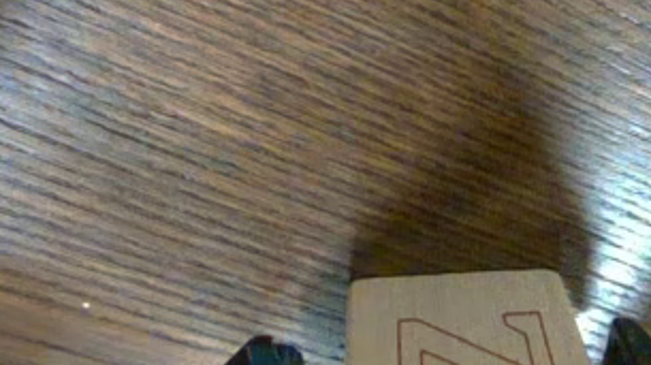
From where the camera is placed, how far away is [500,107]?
85 millimetres

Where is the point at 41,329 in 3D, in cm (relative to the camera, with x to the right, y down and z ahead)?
(-4.1, 2.1, 11.0)

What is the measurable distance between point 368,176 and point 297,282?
21 millimetres

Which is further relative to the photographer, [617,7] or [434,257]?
[434,257]

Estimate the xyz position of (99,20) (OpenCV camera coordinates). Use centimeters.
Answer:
(-2.6, -1.9, 8.4)

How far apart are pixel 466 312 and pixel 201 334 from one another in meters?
0.041

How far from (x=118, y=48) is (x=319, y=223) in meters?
0.034

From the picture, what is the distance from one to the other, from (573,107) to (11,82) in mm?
69

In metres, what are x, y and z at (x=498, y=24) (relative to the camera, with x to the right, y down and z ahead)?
(0.021, -0.019, 0.079)

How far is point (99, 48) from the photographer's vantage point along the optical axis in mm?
86

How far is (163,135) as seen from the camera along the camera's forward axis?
9.1 cm

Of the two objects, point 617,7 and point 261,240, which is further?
point 261,240

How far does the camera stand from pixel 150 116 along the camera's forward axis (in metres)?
0.090

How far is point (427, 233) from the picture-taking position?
96 millimetres

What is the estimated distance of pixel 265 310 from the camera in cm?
10.5

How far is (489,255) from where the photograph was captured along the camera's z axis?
9.7 cm

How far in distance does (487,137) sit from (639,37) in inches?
0.88

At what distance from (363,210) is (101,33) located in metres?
0.039

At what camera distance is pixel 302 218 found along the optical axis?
9.6cm

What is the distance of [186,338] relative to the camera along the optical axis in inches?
4.29
